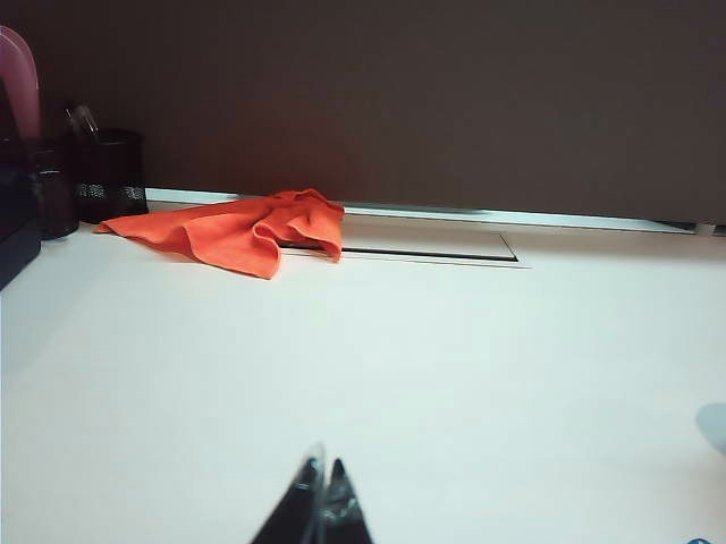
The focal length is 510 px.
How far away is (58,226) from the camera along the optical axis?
57.3 centimetres

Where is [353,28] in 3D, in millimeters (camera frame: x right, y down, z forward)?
(-23, -286, 605)

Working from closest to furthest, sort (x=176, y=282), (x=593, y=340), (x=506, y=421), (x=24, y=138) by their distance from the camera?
(x=506, y=421) → (x=593, y=340) → (x=176, y=282) → (x=24, y=138)

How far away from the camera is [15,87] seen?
54.7 centimetres

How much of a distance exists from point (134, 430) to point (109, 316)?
0.151m

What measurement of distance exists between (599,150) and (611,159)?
0.90 inches

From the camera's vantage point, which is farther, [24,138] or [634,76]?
[634,76]

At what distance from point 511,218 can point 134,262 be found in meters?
0.502

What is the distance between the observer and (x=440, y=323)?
473 millimetres

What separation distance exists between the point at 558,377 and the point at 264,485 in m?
0.243

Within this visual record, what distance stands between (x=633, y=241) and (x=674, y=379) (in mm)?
331

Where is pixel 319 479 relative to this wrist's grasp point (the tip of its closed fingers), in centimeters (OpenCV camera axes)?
(-2.2, 8.4, 20.9)

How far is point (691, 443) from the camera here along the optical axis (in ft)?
1.162

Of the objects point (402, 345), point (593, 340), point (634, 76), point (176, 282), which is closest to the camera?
point (402, 345)

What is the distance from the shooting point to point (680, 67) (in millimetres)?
634

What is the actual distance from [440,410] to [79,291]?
34.8 centimetres

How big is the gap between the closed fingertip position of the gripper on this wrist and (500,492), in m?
0.244

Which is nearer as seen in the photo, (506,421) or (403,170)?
(506,421)

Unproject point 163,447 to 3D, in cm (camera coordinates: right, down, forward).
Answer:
(-12.8, 10.7, 31.7)

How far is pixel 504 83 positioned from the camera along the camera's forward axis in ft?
2.091

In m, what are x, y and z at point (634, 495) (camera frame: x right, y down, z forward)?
(0.157, 0.133, 0.310)

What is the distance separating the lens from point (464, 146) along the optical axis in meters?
0.674

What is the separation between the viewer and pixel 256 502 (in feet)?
0.938

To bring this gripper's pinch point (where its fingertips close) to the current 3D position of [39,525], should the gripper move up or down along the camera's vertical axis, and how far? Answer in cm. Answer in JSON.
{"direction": "down", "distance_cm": 9.1}

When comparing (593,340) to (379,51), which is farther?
(379,51)

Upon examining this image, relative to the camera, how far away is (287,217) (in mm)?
631

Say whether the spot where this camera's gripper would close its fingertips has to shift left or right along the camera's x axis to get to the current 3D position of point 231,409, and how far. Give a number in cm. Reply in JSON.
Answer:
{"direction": "left", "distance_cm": 8.6}
